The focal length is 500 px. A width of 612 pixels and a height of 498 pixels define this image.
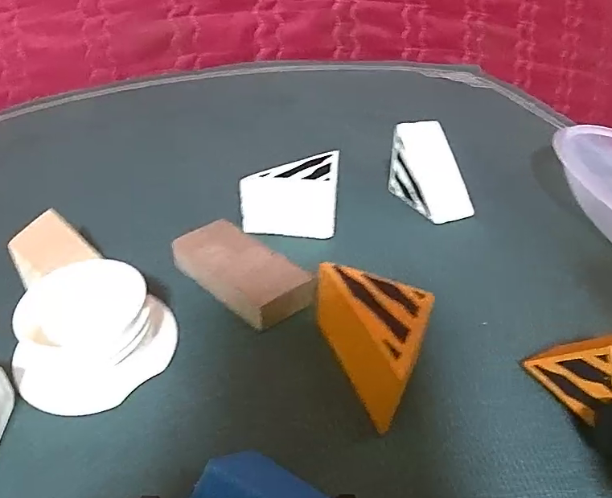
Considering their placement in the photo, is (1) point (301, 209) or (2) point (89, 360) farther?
(1) point (301, 209)

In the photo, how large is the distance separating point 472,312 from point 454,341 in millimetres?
22

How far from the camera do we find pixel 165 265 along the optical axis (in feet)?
0.728

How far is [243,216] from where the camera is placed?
260 millimetres

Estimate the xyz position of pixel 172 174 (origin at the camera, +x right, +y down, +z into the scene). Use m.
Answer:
(-0.081, -0.049, 0.304)

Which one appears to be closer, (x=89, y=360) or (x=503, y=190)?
(x=89, y=360)

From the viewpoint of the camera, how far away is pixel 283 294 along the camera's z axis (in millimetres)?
185

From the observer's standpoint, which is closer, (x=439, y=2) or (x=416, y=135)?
(x=416, y=135)

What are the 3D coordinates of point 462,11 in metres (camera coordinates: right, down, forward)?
(0.224, -0.352, 0.637)

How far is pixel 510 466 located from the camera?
5.57 inches

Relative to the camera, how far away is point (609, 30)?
71.2 cm

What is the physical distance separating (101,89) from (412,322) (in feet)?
1.539

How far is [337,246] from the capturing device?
238 mm

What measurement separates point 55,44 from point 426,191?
46.3 cm

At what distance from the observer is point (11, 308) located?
19.6cm

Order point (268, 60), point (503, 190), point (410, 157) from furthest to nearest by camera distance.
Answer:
point (268, 60) > point (503, 190) > point (410, 157)

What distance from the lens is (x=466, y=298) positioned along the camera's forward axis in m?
0.211

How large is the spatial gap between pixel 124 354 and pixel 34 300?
43 mm

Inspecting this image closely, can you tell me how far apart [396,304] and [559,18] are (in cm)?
76.9

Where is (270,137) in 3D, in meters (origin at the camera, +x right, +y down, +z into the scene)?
(-0.024, -0.081, 0.355)

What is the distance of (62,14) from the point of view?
47.9cm

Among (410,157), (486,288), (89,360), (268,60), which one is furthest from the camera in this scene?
(268,60)

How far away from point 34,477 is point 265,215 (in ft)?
0.503
